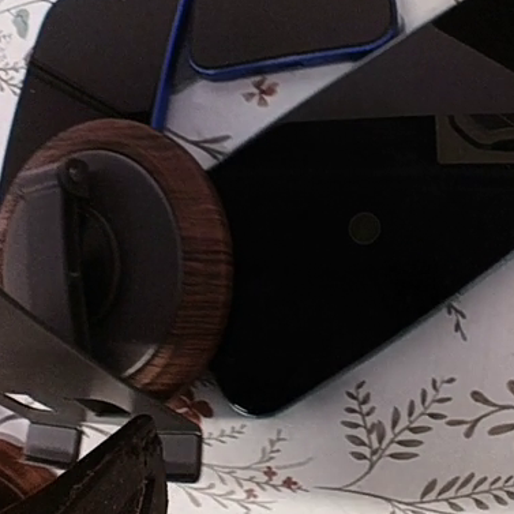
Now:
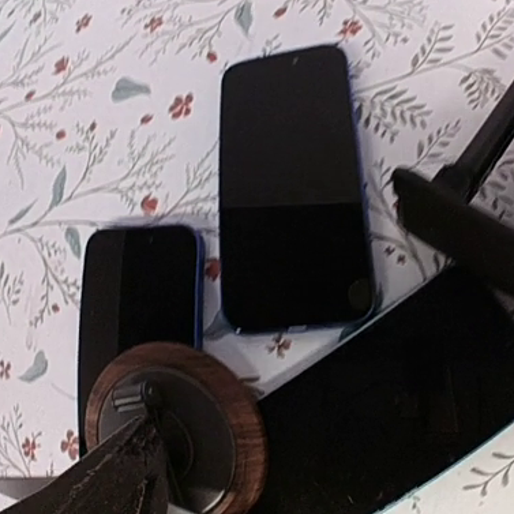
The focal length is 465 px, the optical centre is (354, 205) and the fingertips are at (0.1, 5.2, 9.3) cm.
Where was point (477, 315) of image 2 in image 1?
out of view
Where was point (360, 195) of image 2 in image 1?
out of view
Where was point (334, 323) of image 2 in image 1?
[339, 52]
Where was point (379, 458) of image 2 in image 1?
[405, 240]
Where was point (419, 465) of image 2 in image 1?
[464, 251]
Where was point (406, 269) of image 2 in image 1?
out of view
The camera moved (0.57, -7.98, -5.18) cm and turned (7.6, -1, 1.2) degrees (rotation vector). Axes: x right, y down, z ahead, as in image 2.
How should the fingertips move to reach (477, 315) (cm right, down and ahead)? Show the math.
Match in image 1: out of view, so can't triangulate
Estimated depth ≈ 18.6 cm
Right of the camera ≈ 5.2 cm
Down from the camera ≈ 4.6 cm
From the fingertips = (right, down, depth) - fingertips = (5.2, 4.6, 18.6) - (0.1, 5.2, 9.3) = (5.1, -0.6, 9.3) cm
If I closed now, would that point be between the fingertips? no
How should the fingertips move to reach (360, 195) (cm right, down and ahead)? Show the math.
Match in image 1: out of view, so can't triangulate
Estimated depth ≈ 21.0 cm
Right of the camera = (x - centre x) · depth / focal length = (360 - 354) · 21.0 / 465 = 0.3 cm
Down from the camera = (y - centre y) · depth / focal length = (195 - 205) · 21.0 / 465 = -0.5 cm
From the fingertips = (right, down, depth) - fingertips = (0.3, -0.5, 21.0) - (0.1, 5.2, 9.3) = (0.2, -5.7, 11.7) cm
If I closed now, would that point be between the fingertips? no
